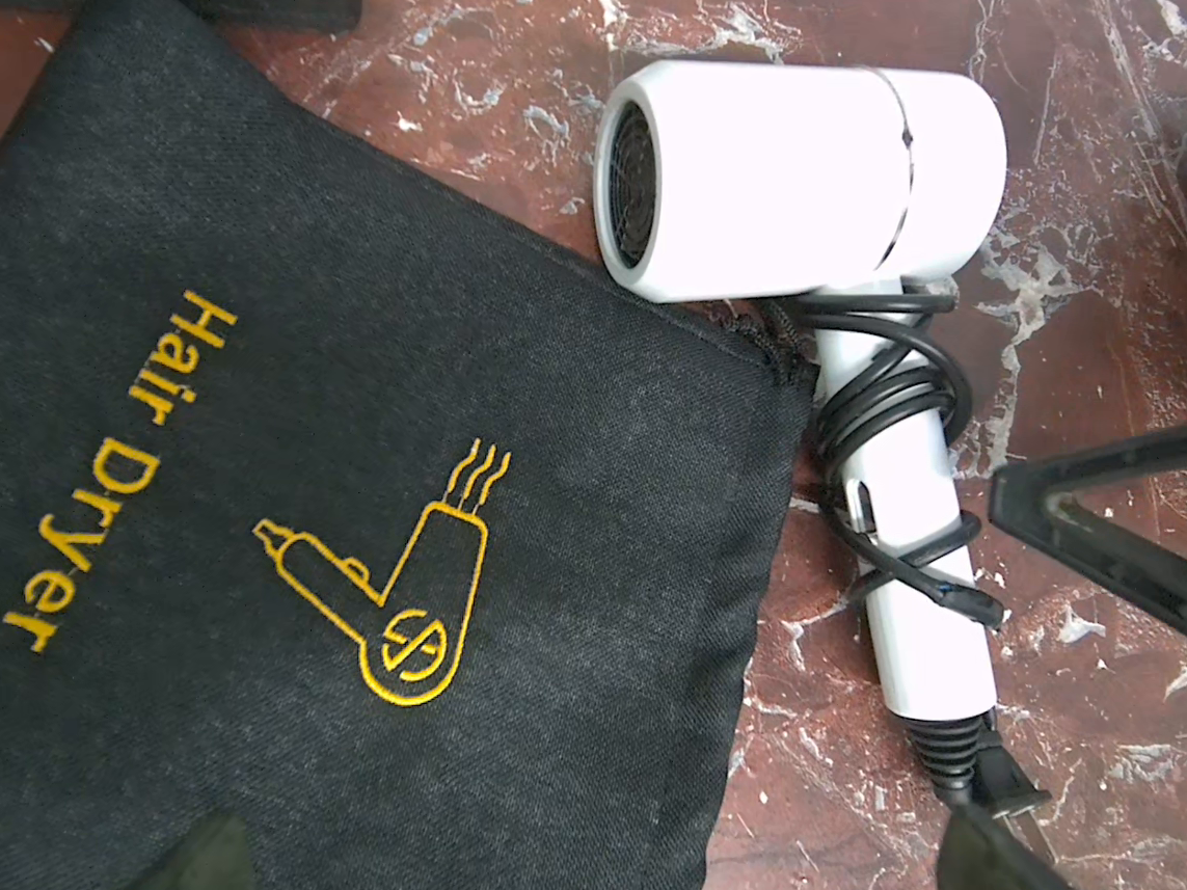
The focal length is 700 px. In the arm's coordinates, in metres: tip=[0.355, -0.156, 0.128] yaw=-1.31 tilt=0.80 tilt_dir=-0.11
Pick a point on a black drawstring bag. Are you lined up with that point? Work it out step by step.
Black drawstring bag: at (251, 437)
Spot straight below the gripper: (459, 740)
Error right in the image ~ -0.060 m
Error up in the image ~ 0.075 m
Image right, in the arm's axes = (cos(yaw), sin(yaw)) = (cos(-1.31), sin(-1.31)) = (0.258, -0.966)
Image up, in the arm's axes = (-sin(yaw), cos(yaw)) = (0.966, 0.258)
Move = error right * image right + error up * image up = -0.060 * (0.258, -0.966) + 0.075 * (0.966, 0.258) = (0.057, 0.077) m
New position = tip + move = (0.355, -0.156) + (0.057, 0.077) = (0.412, -0.079) m
Distance to move = sqrt(0.057**2 + 0.077**2) = 0.096 m
Lined up (within 0.02 m)? 0.096 >= 0.02, so no
